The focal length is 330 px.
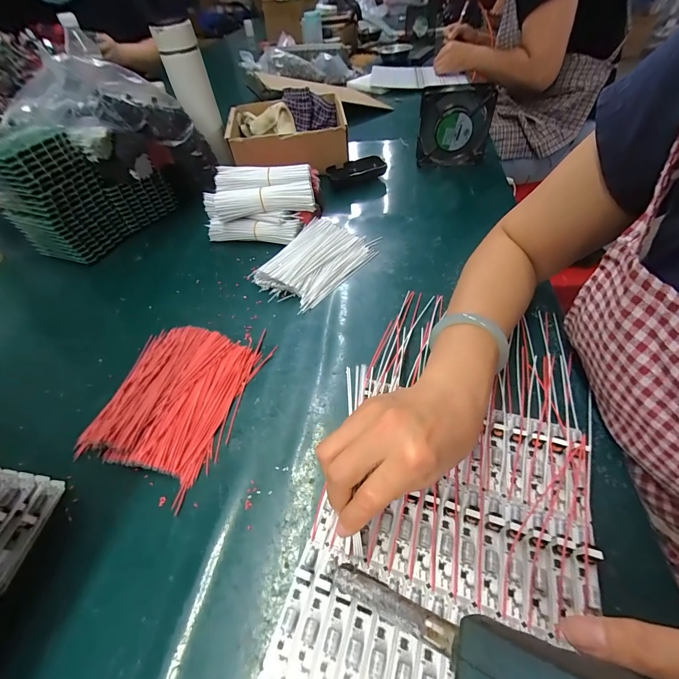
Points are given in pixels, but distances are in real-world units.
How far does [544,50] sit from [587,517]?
3.526ft

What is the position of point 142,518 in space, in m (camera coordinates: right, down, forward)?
(-0.160, 0.145, 0.265)

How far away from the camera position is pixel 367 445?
21.1 cm

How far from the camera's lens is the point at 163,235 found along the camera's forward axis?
20.80 inches

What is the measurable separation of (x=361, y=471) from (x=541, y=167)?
45.32 inches

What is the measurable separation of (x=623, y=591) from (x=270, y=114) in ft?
2.63

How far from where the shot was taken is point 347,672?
201mm

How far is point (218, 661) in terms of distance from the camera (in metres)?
0.21

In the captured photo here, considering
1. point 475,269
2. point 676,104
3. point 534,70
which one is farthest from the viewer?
point 534,70

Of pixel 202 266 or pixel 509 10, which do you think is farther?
pixel 509 10

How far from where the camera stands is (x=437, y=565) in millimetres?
232

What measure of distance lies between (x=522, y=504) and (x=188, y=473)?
0.897 feet

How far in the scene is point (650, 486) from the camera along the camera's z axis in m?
0.28

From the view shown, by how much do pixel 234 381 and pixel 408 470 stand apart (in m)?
0.21

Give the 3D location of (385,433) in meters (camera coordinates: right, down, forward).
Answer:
(0.029, 0.059, 0.205)

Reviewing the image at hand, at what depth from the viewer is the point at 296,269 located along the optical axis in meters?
0.43

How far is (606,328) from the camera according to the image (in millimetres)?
241

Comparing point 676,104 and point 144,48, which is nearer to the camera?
point 676,104

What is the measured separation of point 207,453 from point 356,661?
0.610 ft

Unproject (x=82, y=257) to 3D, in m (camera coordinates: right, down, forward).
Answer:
(-0.382, -0.122, 0.487)

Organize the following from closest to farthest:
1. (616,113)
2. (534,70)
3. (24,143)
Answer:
1. (616,113)
2. (24,143)
3. (534,70)

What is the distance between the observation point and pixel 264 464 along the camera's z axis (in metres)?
0.29

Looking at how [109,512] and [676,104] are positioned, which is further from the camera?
[109,512]
